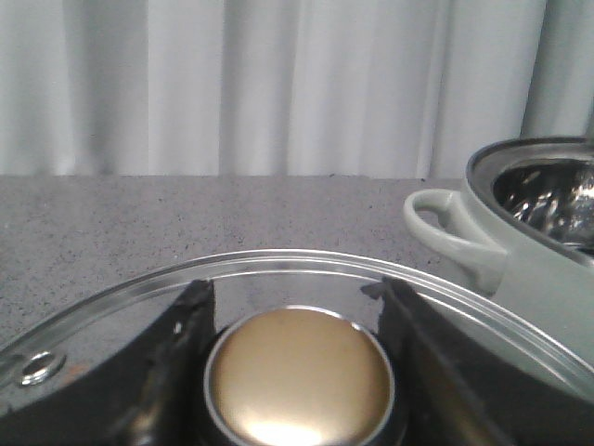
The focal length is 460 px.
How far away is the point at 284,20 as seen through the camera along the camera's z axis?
57.9 cm

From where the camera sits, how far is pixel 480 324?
0.666 ft

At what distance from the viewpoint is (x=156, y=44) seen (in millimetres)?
563

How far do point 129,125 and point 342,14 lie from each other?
1.007 ft

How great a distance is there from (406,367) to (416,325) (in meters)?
0.01

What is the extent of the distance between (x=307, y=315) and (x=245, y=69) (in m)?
0.53

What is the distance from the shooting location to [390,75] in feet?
1.90

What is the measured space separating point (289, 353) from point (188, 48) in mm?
533

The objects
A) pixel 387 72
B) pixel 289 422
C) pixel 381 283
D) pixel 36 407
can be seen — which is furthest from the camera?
pixel 387 72

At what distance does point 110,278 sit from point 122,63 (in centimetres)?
30.0

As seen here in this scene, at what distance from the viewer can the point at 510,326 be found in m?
0.20

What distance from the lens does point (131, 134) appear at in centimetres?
60.6

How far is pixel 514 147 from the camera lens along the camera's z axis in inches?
13.40

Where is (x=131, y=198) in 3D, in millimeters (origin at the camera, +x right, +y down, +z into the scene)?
(-200, -7, 551)

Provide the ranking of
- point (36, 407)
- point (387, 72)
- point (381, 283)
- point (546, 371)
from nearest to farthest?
1. point (36, 407)
2. point (546, 371)
3. point (381, 283)
4. point (387, 72)

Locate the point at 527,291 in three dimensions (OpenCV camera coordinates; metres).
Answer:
(0.105, 0.040, 0.210)

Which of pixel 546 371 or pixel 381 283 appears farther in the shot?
pixel 381 283

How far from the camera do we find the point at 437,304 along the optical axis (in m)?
0.21

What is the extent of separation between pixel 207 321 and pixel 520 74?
0.60 metres

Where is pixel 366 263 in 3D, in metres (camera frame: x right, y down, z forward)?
(0.035, 0.030, 0.232)

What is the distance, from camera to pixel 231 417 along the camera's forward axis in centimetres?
8.5

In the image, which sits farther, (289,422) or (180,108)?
(180,108)

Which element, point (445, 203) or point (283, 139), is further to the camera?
point (283, 139)
